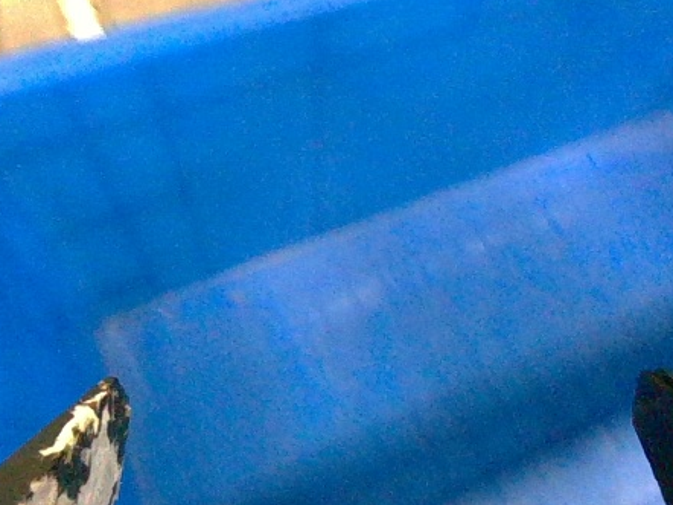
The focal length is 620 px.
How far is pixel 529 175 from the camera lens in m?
0.378

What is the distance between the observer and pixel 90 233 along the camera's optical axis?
25.7 centimetres

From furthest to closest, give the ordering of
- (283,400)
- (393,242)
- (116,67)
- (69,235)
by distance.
(393,242), (283,400), (69,235), (116,67)

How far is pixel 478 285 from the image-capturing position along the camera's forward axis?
34.0cm

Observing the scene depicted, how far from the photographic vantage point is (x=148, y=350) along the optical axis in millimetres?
307

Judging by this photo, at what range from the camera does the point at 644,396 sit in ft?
0.331

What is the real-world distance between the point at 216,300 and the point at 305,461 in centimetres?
9.4

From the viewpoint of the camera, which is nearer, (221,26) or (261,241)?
(221,26)

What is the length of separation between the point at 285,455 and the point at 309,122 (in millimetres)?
155

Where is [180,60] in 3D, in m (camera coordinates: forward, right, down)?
(0.210, -0.054, -0.066)

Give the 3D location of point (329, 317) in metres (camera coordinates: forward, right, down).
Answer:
(0.325, -0.004, 0.035)

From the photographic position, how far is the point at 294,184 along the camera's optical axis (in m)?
0.297

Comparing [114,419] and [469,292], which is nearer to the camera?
[114,419]

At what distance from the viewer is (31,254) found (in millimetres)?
242

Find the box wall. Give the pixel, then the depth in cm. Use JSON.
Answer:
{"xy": [213, 137], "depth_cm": 24.5}

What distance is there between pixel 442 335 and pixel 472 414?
0.044 metres

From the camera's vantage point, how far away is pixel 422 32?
25.1 centimetres

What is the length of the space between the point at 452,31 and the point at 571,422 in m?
0.195
